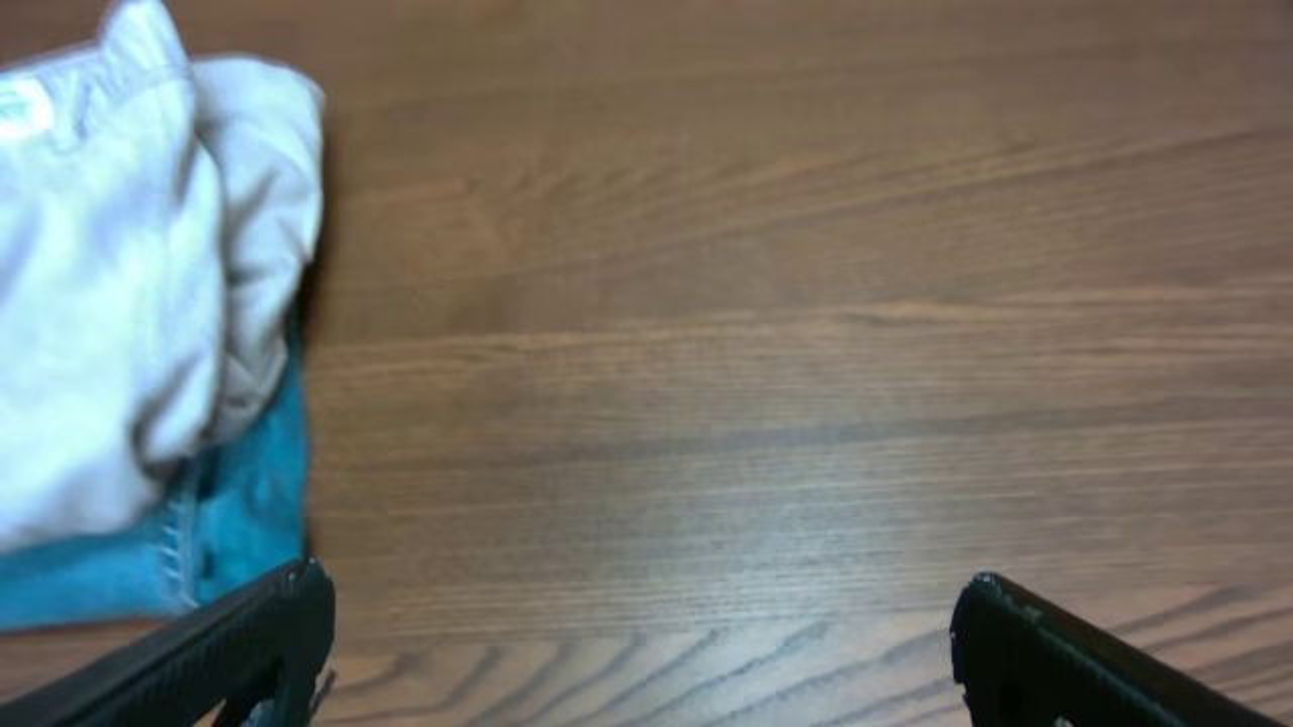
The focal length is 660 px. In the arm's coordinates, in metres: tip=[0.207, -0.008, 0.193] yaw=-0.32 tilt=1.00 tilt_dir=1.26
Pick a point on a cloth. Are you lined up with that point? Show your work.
Cloth: pixel (164, 190)
Where the gripper would land, going straight down: (649, 699)
Offset right in the picture: about -0.224 m
Offset up in the picture: about 0.201 m
Picture right, in the arm's axes = (cos(yaw), sin(yaw)) = (cos(-0.32), sin(-0.32)) = (0.949, -0.315)
Picture up, in the arm's axes = (-sin(yaw), cos(yaw)) = (0.315, 0.949)
Move = offset right * picture right + offset up * picture up = -0.224 * (0.949, -0.315) + 0.201 * (0.315, 0.949) = (-0.149, 0.261) m
Goal = tip + move = (0.207, -0.008) + (-0.149, 0.261) = (0.058, 0.253) m
Length of the move = sqrt((-0.149)^2 + 0.261^2) = 0.301 m
Lined up (within 0.02 m)? 0.301 >= 0.02, so no
